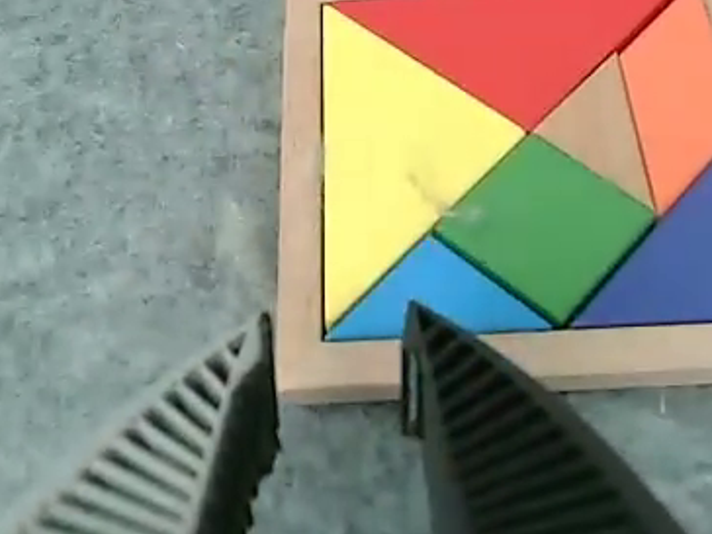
depth check: the spot at pixel column 20, row 366 vs the spot at pixel column 26, row 122, which is farther

the spot at pixel column 26, row 122

Is the spot at pixel column 707, row 128 more remote from the camera than the spot at pixel column 116, row 14?

no

Any idea how far the spot at pixel column 707, row 128 is from the tray at column 304, row 163 (millimetres)? Roughly is fine.

approximately 97 mm

